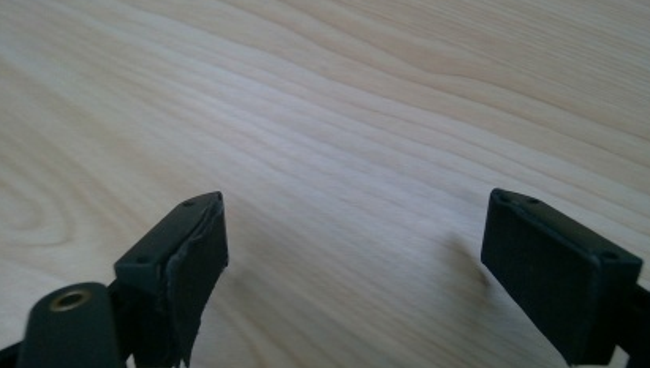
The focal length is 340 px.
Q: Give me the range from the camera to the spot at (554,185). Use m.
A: The spot at (554,185) sits about 0.120 m away.
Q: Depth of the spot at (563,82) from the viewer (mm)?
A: About 139 mm.
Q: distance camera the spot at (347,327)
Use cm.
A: Estimated at 10.2 cm.
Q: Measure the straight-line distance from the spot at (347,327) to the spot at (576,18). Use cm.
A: approx 16.7 cm
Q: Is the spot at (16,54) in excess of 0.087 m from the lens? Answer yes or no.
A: yes
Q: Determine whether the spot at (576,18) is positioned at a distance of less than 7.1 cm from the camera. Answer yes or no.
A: no
